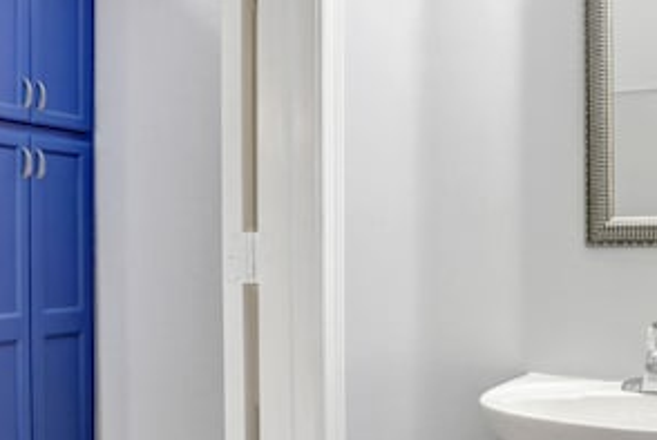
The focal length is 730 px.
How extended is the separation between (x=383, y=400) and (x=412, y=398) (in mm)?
80

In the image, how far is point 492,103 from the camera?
1661mm

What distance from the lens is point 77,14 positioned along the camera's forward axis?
2918 millimetres

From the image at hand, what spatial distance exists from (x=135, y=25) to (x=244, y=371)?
184 cm

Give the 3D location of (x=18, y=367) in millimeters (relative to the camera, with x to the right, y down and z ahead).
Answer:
(-1102, 527, 2690)

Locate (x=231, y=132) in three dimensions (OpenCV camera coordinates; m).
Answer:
(-0.19, -0.18, 1.49)

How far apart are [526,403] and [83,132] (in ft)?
7.06

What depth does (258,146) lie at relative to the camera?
1.46 m

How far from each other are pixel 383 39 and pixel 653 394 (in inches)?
35.5

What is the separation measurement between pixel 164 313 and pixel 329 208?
1570 mm

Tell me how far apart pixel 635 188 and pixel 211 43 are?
1.67 meters

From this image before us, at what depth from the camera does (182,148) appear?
274 centimetres

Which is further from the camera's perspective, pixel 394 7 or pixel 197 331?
pixel 197 331

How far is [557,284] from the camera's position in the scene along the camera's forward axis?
5.42 feet

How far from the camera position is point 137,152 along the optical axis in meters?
2.87

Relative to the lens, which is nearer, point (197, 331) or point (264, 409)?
point (264, 409)

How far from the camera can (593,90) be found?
160cm

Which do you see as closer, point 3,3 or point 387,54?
point 387,54

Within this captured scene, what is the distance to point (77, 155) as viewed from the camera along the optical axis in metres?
2.93

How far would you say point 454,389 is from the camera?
1.61m

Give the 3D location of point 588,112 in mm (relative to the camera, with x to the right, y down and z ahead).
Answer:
(590, -243, 1612)
